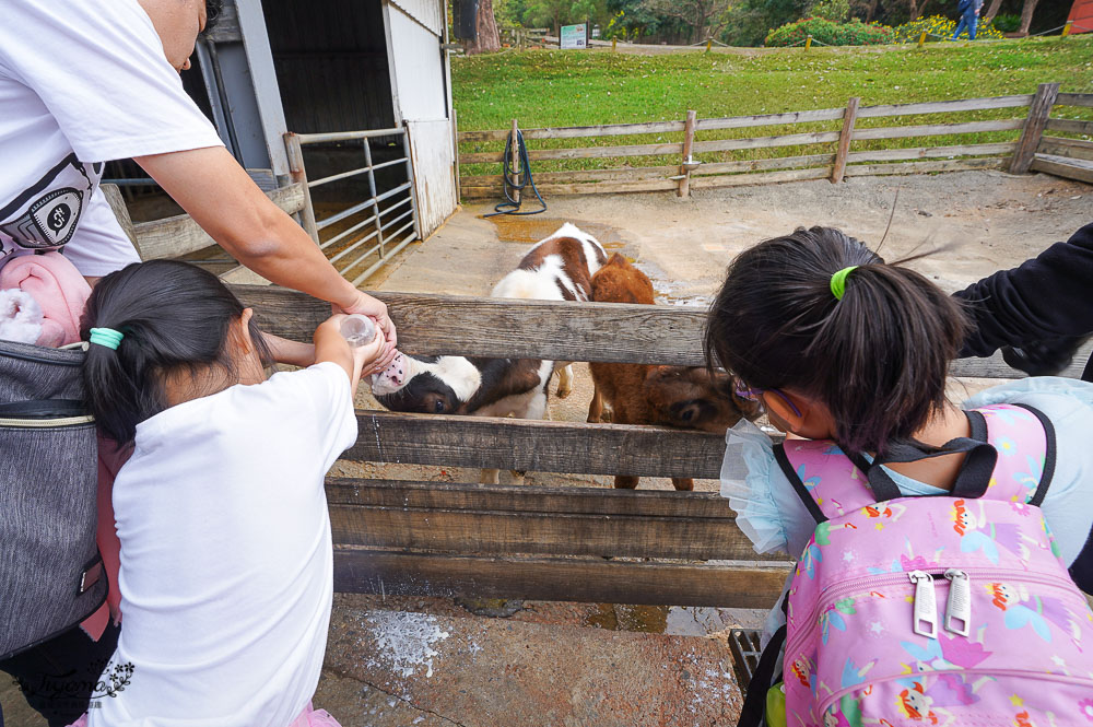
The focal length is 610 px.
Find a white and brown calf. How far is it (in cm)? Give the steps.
Location: (500, 376)
Opposite edges: (430, 413), (600, 245)
Size in the image = sqrt((600 - 430)**2 + (413 - 245)**2) = 239 px
Physical size ~ 69.6 cm
Depth = focal length * physical size / size in the image = 610 * 69.6 / 239 = 177.6 cm
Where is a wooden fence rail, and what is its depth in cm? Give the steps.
Location: (529, 515)
Opposite edges: (241, 292), (1008, 371)
Size in the image = sqrt((1008 - 241)**2 + (371 - 292)**2) = 771 px
Physical size ~ 146.1 cm
Depth = focal length * physical size / size in the image = 610 * 146.1 / 771 = 115.6 cm
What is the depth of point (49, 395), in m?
0.586
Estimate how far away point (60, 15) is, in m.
0.558
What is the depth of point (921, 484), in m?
0.586
